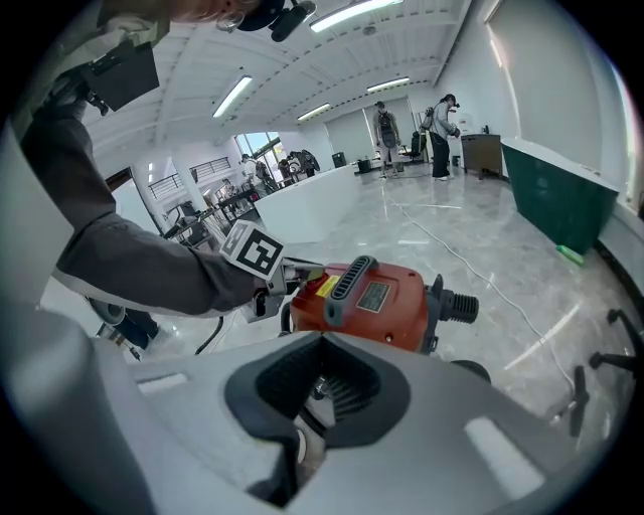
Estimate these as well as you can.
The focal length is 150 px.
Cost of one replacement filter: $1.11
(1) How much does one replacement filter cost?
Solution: One replacement filter costs $1.11.
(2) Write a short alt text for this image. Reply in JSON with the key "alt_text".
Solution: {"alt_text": "Wide-angle gripper view of a red machine with a black handle in a bright white room, with people in the background"}
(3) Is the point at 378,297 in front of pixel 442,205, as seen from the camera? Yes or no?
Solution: yes
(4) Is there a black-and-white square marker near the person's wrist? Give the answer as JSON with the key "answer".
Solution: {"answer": "yes"}
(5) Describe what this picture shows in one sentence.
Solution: A fisheye view over a grey gripper shows a red machine with a black handle and a ribbed black nozzle, a person's sleeved arm beside it, and other people standing in a bright room with a shiny floor.
